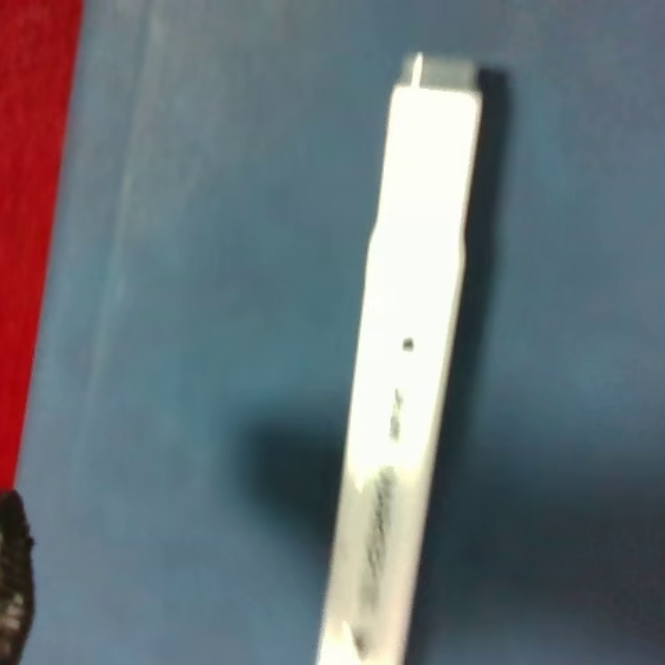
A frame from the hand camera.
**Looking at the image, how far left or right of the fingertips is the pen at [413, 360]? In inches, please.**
right: 0.5 in

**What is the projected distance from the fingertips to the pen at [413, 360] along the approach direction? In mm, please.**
around 30 mm

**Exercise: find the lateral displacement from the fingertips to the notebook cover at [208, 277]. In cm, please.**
left: 2.4 cm

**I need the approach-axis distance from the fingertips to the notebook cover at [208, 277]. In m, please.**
around 0.051 m

